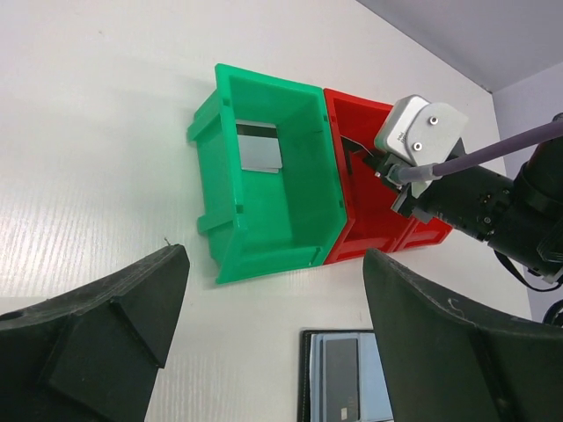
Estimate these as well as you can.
Please state how far the dark grey credit card at (340, 374) has to travel left/right, up/down and forward/back, in directions relative to the camera, to get to the green bin at (268, 223). In inches, please. Count right and down and forward as positive. Return JSON.
=> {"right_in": -3.1, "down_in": -6.4, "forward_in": -0.2}
In the robot's view, is the green bin at (268, 223) narrower than 9 in? Return JSON.
=> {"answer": true}
